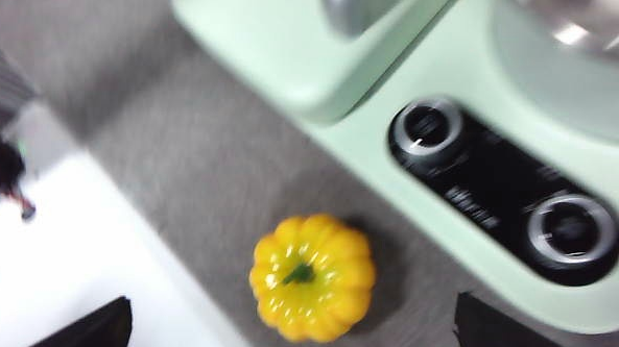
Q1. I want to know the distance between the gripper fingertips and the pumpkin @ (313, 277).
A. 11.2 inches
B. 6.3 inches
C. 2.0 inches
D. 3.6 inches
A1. B.

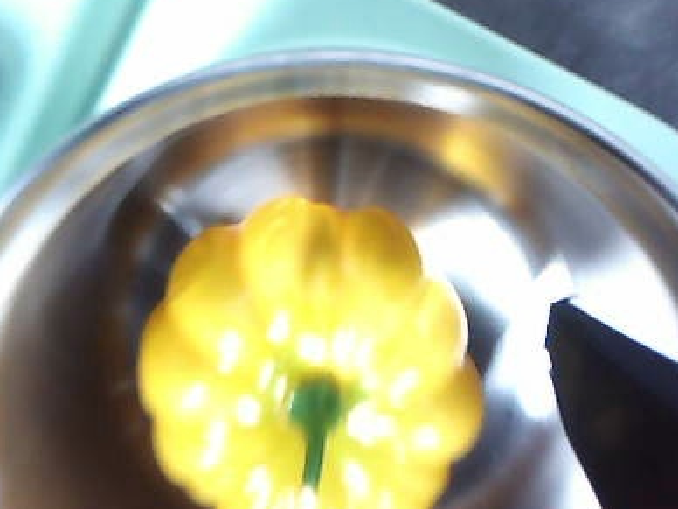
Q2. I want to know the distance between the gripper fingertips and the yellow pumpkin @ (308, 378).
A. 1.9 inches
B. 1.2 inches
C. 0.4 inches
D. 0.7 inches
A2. A.

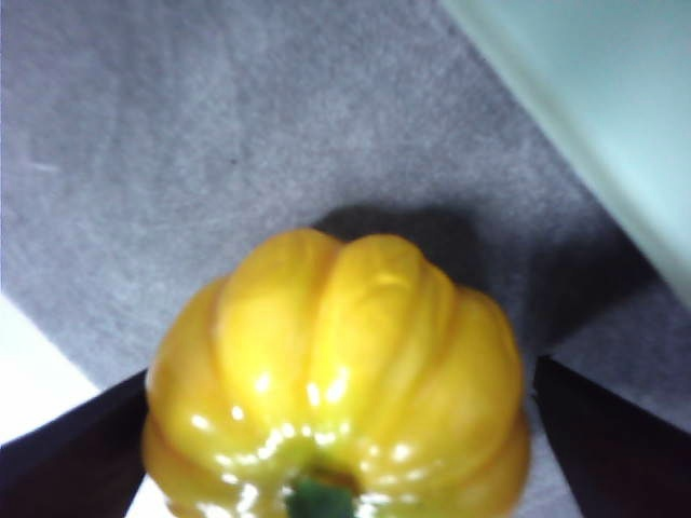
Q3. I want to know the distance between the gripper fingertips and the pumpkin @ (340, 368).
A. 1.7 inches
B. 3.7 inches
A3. A.

